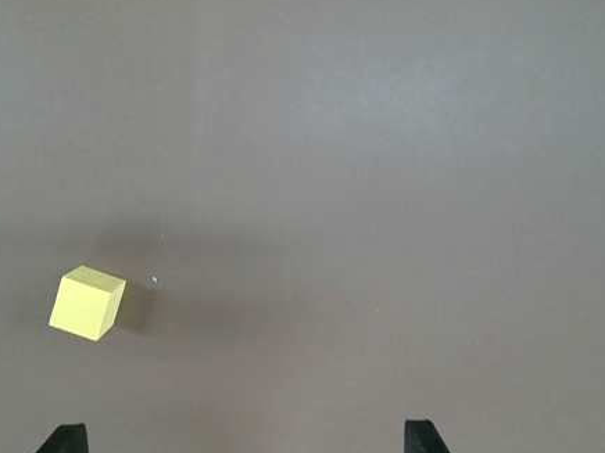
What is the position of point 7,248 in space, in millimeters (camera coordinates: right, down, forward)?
(-371, 28, 659)

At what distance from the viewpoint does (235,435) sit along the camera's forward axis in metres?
0.70

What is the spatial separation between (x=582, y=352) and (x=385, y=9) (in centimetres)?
48.6

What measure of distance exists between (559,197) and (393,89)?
0.24 m

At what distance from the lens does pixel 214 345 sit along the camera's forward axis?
26.68 inches

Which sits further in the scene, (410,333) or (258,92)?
(410,333)

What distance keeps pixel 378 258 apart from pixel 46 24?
48.3 centimetres

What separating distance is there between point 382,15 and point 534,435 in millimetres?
559

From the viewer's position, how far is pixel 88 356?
68.0 centimetres

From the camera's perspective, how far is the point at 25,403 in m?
0.69

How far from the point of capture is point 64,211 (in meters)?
0.65

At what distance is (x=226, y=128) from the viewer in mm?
639

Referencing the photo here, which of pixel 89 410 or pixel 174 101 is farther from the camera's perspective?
pixel 89 410

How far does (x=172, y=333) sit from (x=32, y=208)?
23.3cm

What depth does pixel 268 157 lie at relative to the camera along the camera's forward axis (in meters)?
0.64

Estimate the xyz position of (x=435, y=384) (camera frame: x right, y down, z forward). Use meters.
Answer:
(0.168, 0.202, 0.686)

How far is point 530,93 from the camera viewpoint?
2.085 feet

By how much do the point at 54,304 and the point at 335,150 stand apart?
37.4cm

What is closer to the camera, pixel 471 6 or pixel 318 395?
pixel 471 6

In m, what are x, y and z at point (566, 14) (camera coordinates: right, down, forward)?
(0.301, -0.242, 0.623)

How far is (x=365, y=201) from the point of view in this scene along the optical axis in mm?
653
